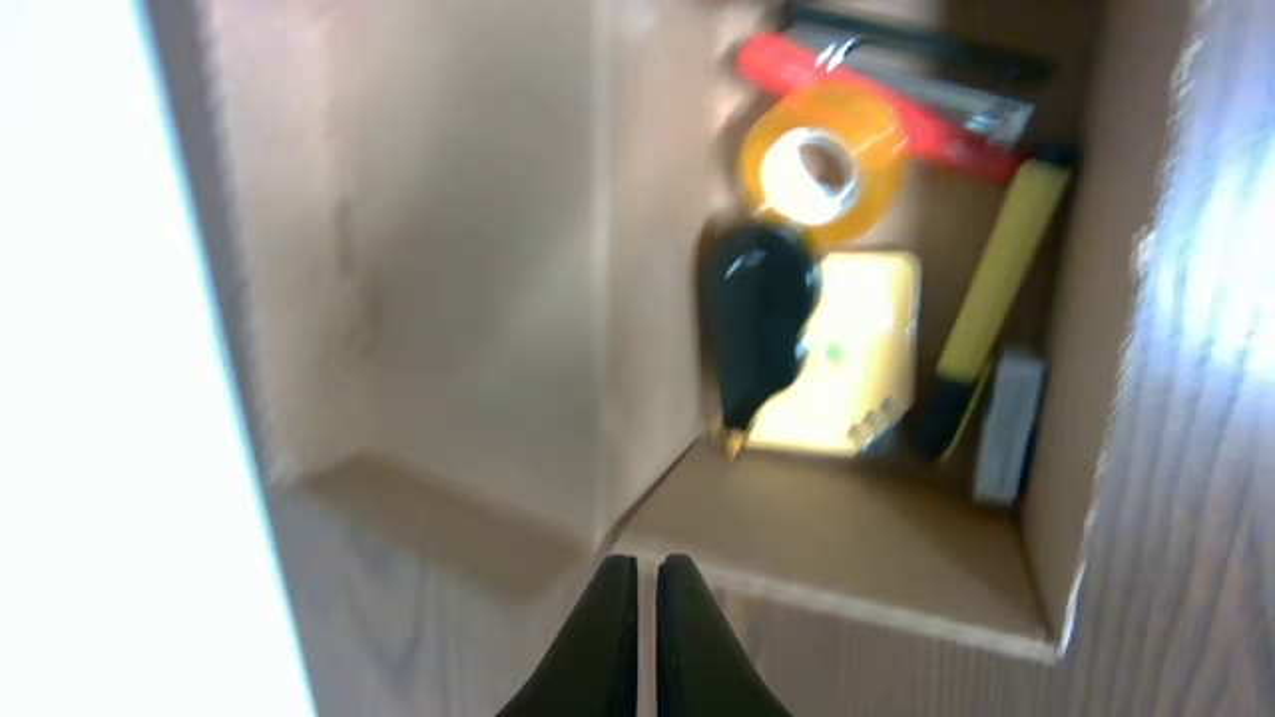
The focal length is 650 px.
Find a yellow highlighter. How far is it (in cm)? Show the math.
Pixel: (1042, 178)
Opposite edges: (926, 457), (1053, 149)
Size in pixels = √((1053 − 926)² + (457 − 149)²) = 333 px
Real size ≈ 11.5 cm
Distance = focal length × real size ÷ size in pixels = 650 × 11.5 ÷ 333 = 22.4 cm
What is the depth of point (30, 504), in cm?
33.6
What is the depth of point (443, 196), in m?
0.23
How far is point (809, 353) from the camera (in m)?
0.26
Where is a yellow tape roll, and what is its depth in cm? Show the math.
Pixel: (821, 156)
Opposite edges: (762, 119), (890, 200)
Size in pixels = √((890 − 762)² + (200 − 119)²) = 151 px
Real size ≈ 5.2 cm
Distance = focal length × real size ÷ size in pixels = 650 × 5.2 ÷ 151 = 22.4 cm
